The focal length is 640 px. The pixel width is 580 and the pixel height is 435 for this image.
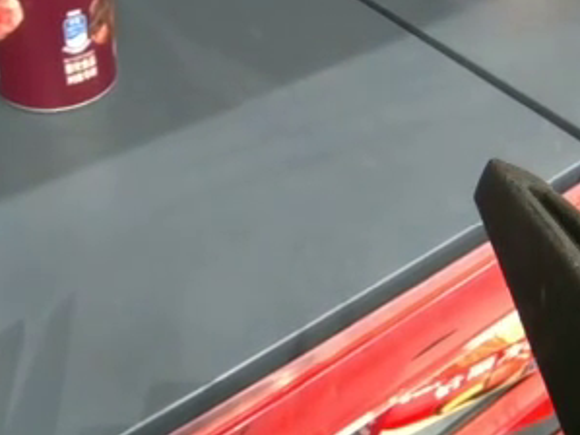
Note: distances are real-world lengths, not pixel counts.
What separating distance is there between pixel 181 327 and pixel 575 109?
0.222 m

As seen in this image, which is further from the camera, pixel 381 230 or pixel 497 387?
pixel 497 387

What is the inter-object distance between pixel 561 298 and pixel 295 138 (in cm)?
19.8

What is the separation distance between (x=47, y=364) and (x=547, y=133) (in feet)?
0.795

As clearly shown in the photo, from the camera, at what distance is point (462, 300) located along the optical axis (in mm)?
263

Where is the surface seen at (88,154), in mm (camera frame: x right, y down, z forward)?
(-89, -28, 272)

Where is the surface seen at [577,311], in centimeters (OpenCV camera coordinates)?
(4.1, 1.4, 10.3)

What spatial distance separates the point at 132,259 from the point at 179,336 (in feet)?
0.125

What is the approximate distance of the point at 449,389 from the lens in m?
0.586

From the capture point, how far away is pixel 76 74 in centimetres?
27.6

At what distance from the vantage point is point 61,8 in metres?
0.248

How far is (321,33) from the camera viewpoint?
1.166ft

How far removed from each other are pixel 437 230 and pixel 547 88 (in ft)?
0.396

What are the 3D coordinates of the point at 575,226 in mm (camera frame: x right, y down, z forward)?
(44, 1, 112)

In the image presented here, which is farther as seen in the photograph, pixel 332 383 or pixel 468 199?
pixel 468 199

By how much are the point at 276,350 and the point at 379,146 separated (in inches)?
4.59

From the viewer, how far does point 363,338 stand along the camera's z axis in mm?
232

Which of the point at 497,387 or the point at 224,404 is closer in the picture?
the point at 224,404

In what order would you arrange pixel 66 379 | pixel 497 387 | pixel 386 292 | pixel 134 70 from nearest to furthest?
pixel 66 379 < pixel 386 292 < pixel 134 70 < pixel 497 387

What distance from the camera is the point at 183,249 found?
243 mm

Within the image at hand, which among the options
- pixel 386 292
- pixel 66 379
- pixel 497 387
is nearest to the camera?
pixel 66 379

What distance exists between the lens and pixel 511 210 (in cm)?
12.1

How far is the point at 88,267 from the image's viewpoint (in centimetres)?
23.1
